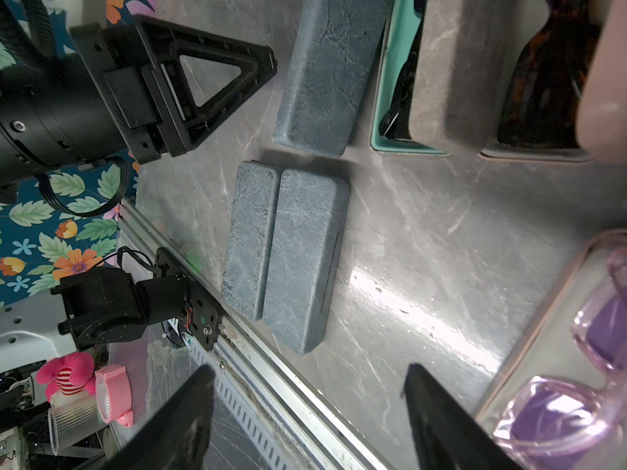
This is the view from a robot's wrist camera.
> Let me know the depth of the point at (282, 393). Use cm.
31.3cm
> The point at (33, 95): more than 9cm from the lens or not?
Yes
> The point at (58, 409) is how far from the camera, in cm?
63.1cm
